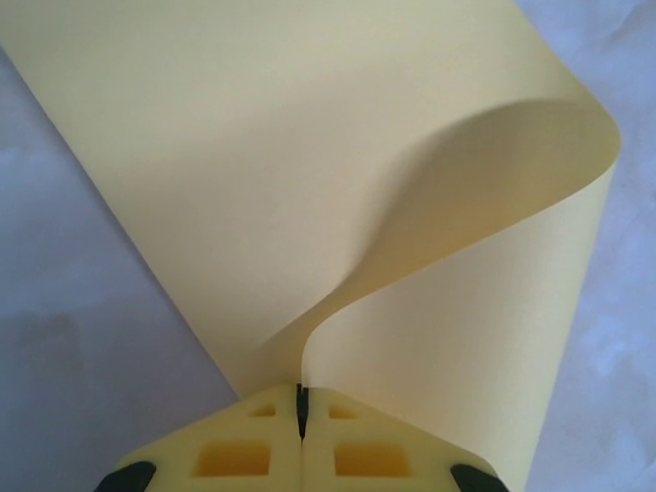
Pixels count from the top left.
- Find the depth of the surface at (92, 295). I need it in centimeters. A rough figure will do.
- 8 centimeters
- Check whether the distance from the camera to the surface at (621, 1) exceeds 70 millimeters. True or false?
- true
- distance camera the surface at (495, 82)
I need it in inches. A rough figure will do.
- 4 inches
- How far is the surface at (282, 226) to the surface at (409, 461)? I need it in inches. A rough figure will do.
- 2 inches
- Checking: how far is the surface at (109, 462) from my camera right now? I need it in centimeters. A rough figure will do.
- 8 centimeters
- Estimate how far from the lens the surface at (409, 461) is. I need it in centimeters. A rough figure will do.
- 7 centimeters
